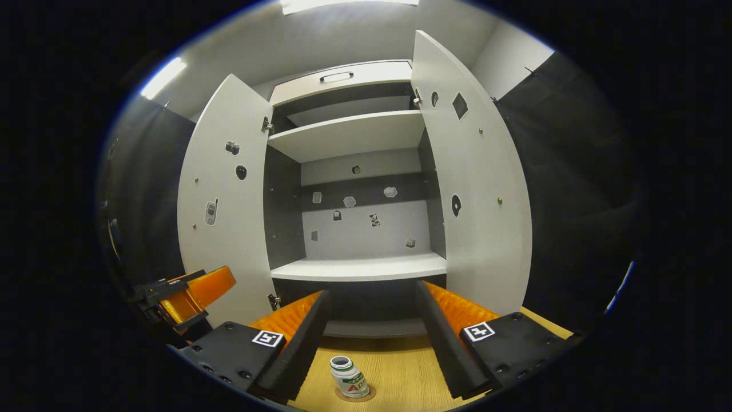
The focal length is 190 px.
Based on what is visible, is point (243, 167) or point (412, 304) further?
point (412, 304)

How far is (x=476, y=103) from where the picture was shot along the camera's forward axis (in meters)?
0.171

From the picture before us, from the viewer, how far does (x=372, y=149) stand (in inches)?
26.73

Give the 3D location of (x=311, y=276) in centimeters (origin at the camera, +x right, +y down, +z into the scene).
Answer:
(-14.7, 20.1, 44.6)

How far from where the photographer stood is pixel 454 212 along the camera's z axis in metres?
0.338

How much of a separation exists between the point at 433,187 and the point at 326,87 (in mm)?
494

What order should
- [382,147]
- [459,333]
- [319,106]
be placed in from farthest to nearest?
[382,147] → [319,106] → [459,333]

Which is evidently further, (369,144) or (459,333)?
(369,144)

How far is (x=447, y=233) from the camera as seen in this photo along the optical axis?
39.1cm

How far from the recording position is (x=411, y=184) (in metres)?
0.704

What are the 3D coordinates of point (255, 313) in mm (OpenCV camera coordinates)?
(-287, 300, 337)

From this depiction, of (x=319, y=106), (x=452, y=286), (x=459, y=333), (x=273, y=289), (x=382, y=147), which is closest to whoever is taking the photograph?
(x=459, y=333)

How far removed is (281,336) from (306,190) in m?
0.729

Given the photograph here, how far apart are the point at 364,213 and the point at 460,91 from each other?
1.931ft

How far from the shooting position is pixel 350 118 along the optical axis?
436 millimetres

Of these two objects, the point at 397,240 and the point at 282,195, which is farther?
the point at 397,240

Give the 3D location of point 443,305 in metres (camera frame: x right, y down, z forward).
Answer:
(0.052, 0.073, 0.101)

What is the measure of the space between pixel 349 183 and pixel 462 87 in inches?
23.18

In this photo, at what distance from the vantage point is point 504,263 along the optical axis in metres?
0.167

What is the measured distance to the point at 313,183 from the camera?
29.06 inches

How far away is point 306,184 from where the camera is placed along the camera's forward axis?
0.741 m

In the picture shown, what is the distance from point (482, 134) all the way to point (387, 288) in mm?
711

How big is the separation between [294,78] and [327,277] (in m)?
0.776
